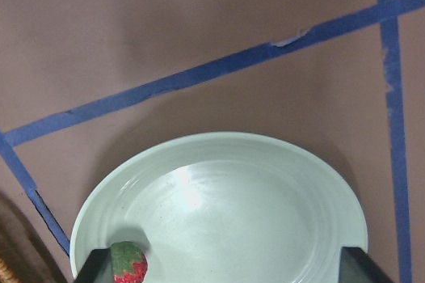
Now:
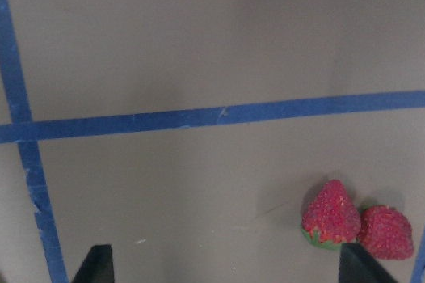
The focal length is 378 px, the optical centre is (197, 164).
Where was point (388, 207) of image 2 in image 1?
out of view
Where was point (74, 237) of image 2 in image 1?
[418, 109]
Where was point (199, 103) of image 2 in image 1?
out of view
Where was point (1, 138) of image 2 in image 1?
[366, 21]
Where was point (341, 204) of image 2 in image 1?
out of view
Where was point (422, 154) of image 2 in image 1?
out of view
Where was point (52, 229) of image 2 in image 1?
[399, 104]
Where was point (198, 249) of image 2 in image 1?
out of view
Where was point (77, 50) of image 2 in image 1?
out of view
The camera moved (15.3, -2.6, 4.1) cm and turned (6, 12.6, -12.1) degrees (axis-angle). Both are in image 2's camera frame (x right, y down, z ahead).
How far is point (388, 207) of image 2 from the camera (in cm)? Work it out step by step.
Same point in image 1: out of view, so can't triangulate
Estimated depth ~ 22.5 cm
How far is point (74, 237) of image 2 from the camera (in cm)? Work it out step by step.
Same point in image 1: (418, 109)
Lens distortion: small
Without the rotation = (418, 109) rotated by (-6, -12.6, 12.1) degrees = (319, 187)
Disparity in x = 319 - 74 = 245 px
Pixels from centre = 319 - 197 = 122 px
Depth = (focal length * move right - pixels from centre * move ahead) / disparity = (378 * 15.3 - 122 * 4.1) / 245 = (5783.4 - 500.2) / 245 = 5283.2 / 245 = 21.6 cm
